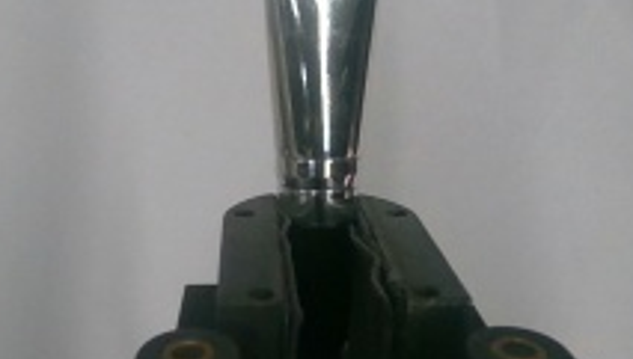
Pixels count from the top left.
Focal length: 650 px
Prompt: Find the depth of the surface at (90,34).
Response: 21.1 cm

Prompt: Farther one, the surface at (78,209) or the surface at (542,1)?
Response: The surface at (542,1)

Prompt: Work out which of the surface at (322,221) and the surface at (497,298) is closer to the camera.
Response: The surface at (322,221)

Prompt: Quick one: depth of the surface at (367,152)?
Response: 22.0 cm

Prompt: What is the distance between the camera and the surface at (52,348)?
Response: 18.0 cm

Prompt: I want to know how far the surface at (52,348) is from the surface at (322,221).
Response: 12.9 cm

